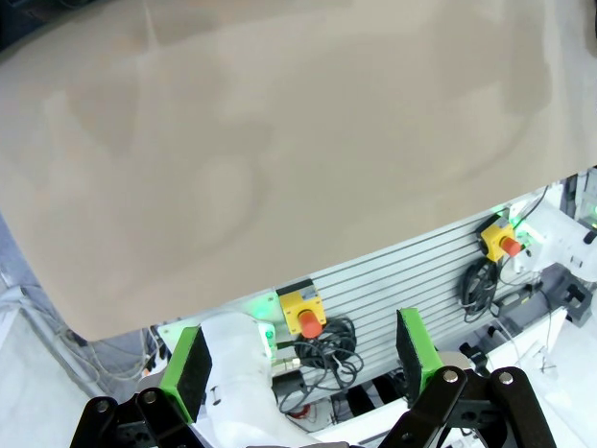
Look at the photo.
is the spot at column 592, row 187 behind the spot at column 47, row 81 depth-wise
Return a boolean.
true
What depth does the camera see the spot at column 235, row 350 at? Tell me briefly.
0.570m or so.
What's the camera depth reading for the spot at column 279, row 153? Tell me briefly.
Looks like 0.399m.
Now determine: the spot at column 119, row 305 or the spot at column 106, row 36, which is farther from the camera? Tell me briefly.
The spot at column 119, row 305 is further.
